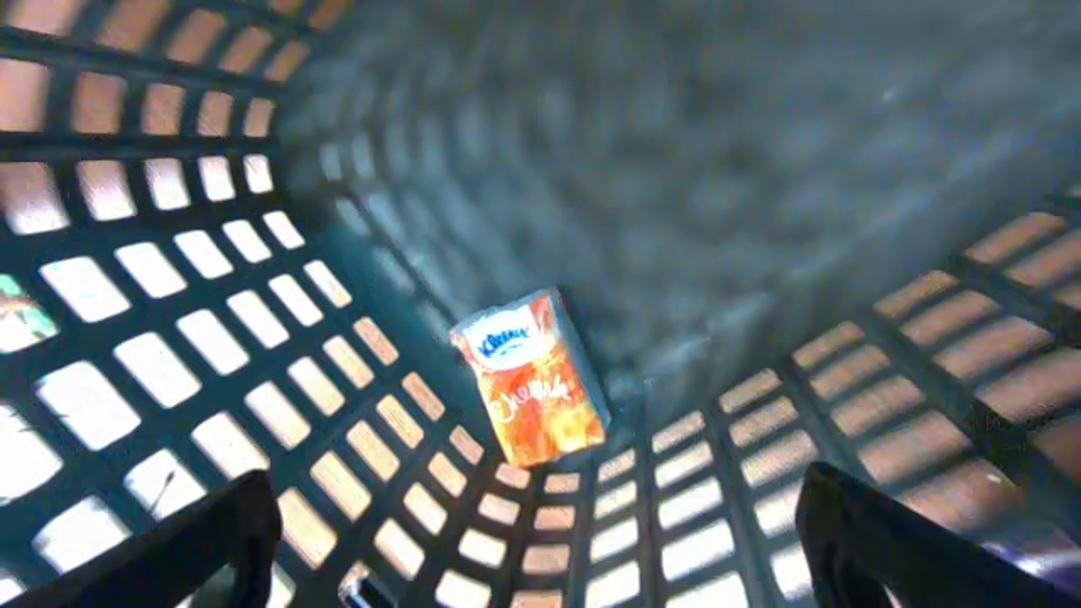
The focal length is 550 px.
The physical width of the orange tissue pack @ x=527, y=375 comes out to 5.2 centimetres.
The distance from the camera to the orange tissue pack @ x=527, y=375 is 25.1 centimetres.
